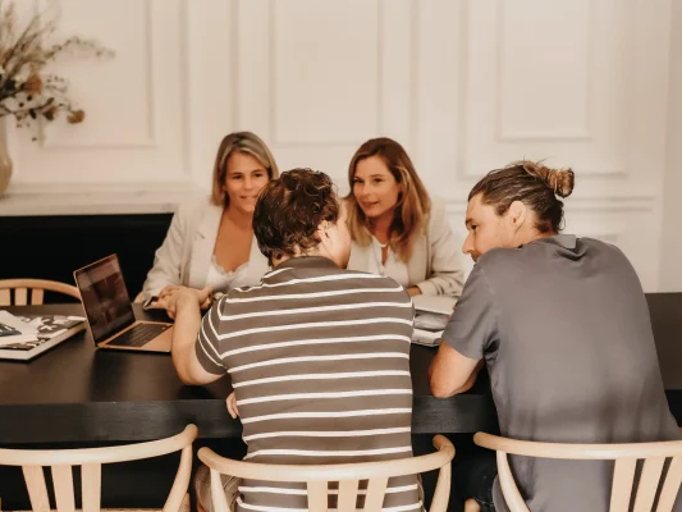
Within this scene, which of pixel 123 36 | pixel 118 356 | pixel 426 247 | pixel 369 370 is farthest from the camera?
pixel 123 36

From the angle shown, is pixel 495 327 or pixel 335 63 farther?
pixel 335 63

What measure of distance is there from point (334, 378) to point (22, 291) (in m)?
1.77

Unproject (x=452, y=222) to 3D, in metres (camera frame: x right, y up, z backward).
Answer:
(0.46, 0.14, -3.93)

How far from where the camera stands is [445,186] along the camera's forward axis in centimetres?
393

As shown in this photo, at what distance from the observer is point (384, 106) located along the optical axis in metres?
3.87

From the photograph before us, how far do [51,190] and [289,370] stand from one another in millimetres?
2440

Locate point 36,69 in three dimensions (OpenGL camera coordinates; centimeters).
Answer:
(-119, 73, -370)

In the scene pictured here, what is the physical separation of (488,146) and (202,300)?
5.67 feet

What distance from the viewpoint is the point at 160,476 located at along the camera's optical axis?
2377 millimetres

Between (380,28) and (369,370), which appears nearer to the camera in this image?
(369,370)

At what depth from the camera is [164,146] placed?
12.6 feet

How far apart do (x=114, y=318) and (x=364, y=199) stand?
40.6 inches

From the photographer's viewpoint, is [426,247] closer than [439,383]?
No

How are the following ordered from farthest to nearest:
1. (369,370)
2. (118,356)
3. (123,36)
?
1. (123,36)
2. (118,356)
3. (369,370)

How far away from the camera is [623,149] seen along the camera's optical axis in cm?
397

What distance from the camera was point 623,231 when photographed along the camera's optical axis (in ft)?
13.2

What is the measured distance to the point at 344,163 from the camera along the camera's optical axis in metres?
3.89

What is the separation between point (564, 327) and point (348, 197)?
1478mm

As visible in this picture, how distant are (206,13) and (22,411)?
2.29m

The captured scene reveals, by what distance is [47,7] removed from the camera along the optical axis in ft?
12.3

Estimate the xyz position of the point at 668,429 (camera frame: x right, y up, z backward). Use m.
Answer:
(0.63, -0.34, -1.85)

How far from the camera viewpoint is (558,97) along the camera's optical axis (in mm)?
3927
